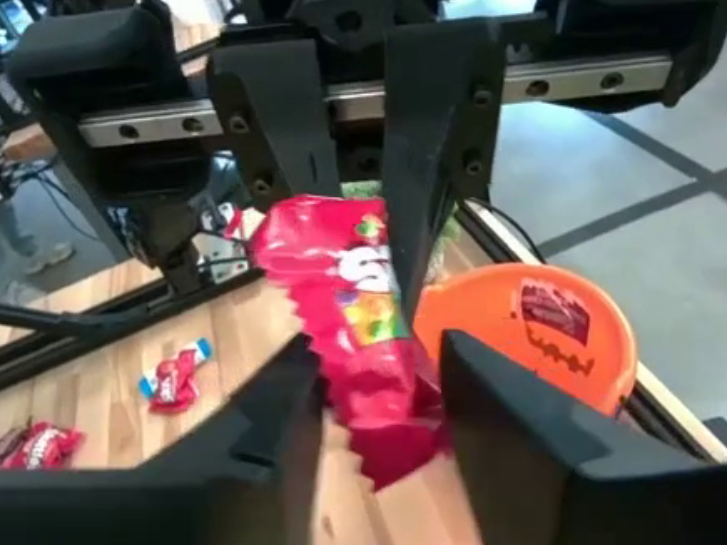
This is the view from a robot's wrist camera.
Prompt: Distance of the surface at x=630, y=162 from the lens?
A. 4.312 m
B. 2.082 m
Response: B

Prompt: Does the surface at x=405, y=178 or the surface at x=614, y=179 sit farther from the camera?
A. the surface at x=405, y=178
B. the surface at x=614, y=179
Response: B

Prompt: What is the depth value of the surface at x=381, y=25?
A. 0.149 m
B. 1.116 m
C. 0.292 m
D. 0.571 m
Response: A

Prompt: What distance is the surface at x=724, y=323 from the camera at?
A. 0.976 m
B. 0.650 m
C. 1.464 m
Response: C

Prompt: The surface at x=395, y=161 is it farther from camera than the surface at x=535, y=286?
A. Yes
B. No
Response: B

Prompt: I want to know how far the surface at x=614, y=179 is from the surface at x=395, y=161.
A. 2.136 m
B. 1.089 m
Response: A

